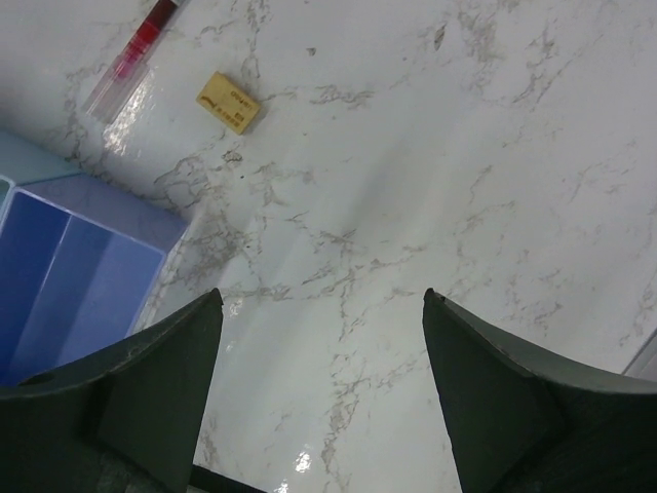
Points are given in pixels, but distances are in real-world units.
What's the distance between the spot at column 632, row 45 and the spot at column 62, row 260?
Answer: Approximately 40.3 centimetres
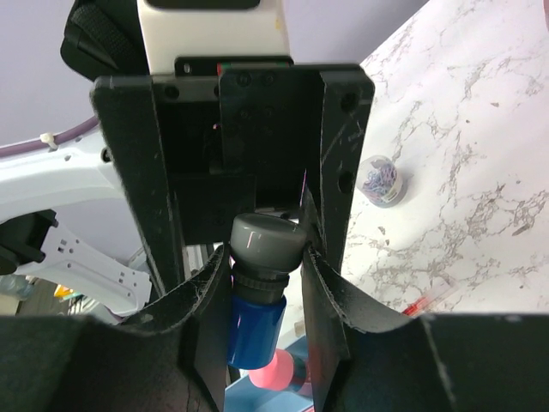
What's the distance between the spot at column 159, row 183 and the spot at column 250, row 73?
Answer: Approximately 5.5 centimetres
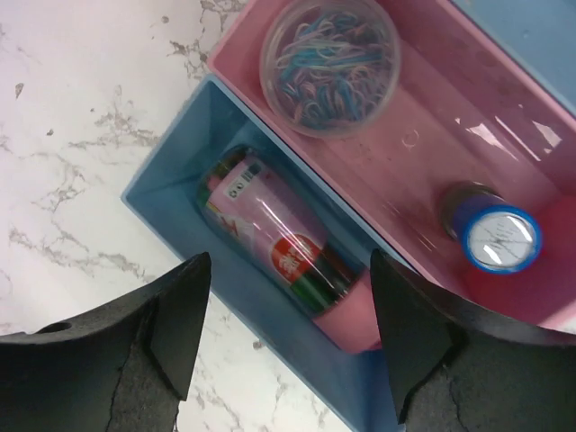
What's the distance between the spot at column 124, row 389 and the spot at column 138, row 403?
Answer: Approximately 0.9 centimetres
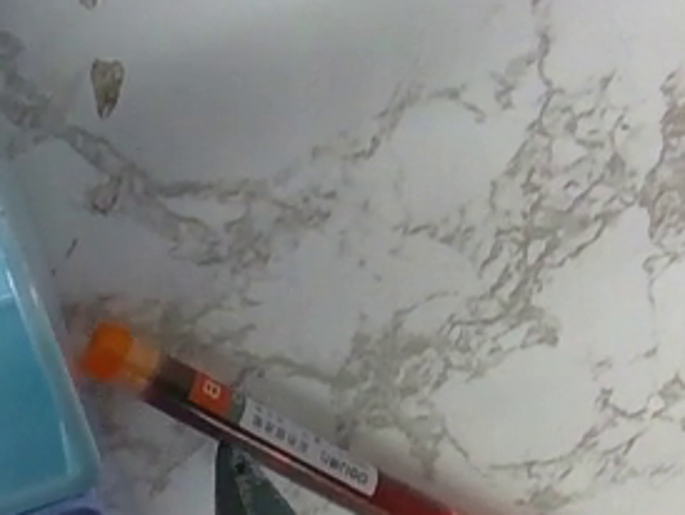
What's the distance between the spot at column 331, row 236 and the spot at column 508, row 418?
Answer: Approximately 5.3 centimetres
